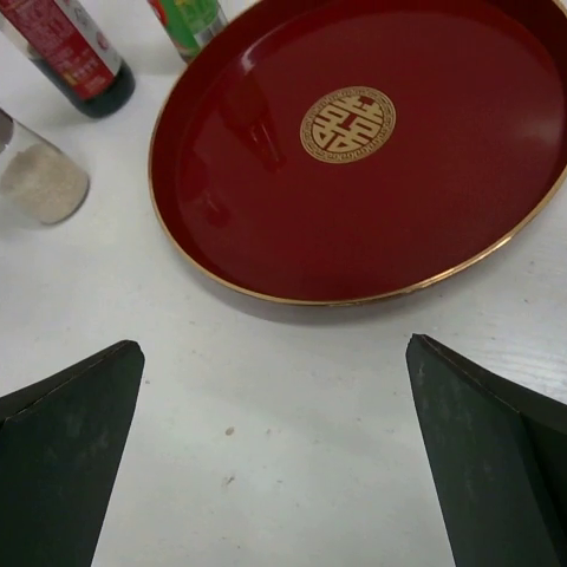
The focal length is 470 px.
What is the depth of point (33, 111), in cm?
48.0
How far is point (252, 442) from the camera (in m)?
0.271
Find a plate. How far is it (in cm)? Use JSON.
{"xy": [349, 148], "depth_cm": 32.9}
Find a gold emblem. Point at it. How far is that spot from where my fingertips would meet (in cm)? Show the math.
Where the fingertips would meet: at (273, 348), depth ≈ 14.9 cm
Gold emblem: at (349, 124), depth ≈ 33.8 cm
Forward = object depth - fingertip depth = 33.8 - 14.9 = 18.9 cm
Right of the fingertips ≈ 4.9 cm
Down from the fingertips ≈ -13.8 cm
Distance = sqrt(forward^2 + right^2 + down^2) = sqrt(18.9^2 + 4.9^2 + (-13.8)^2) = 23.9 cm
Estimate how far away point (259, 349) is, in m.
0.293
